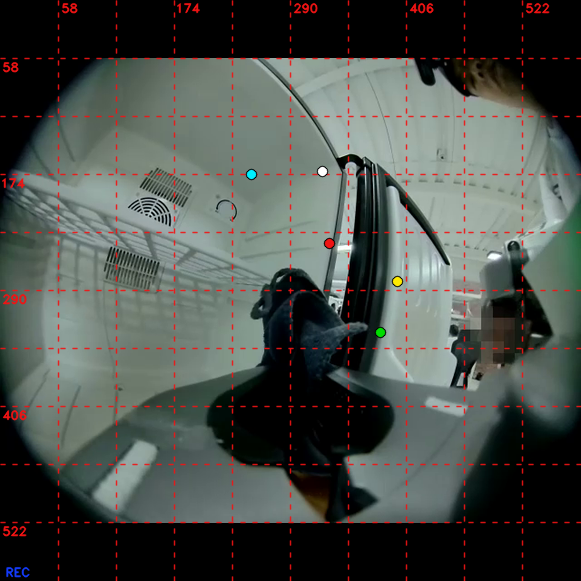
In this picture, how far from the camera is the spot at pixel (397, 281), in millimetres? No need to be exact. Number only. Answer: 131
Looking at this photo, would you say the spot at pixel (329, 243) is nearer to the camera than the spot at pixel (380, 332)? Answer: No
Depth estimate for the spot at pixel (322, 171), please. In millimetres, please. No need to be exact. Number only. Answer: 170
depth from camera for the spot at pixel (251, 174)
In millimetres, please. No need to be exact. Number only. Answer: 195
